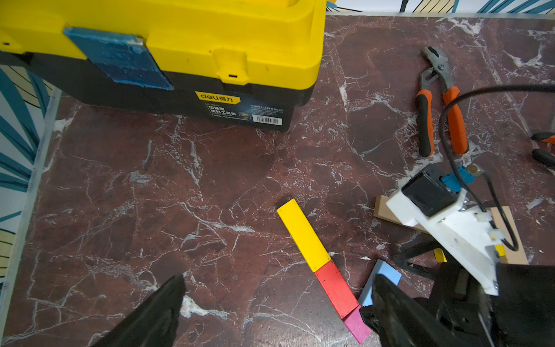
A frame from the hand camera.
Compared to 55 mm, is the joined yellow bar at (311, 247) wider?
No.
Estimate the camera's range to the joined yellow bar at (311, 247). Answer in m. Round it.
0.26 m.
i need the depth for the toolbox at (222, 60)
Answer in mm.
Approximately 168 mm.
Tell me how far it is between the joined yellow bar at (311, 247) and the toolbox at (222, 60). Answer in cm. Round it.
Around 23 cm.
